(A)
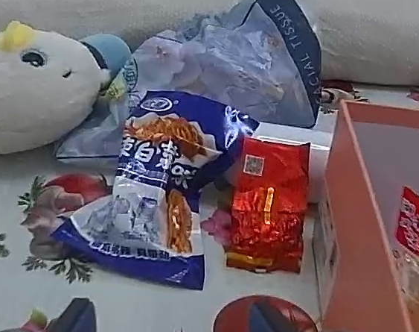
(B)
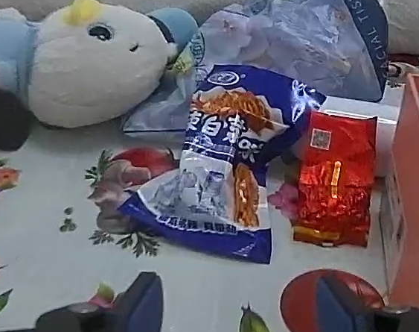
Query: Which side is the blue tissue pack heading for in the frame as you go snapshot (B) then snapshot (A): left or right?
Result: left
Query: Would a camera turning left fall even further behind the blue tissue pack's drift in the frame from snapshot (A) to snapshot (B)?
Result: yes
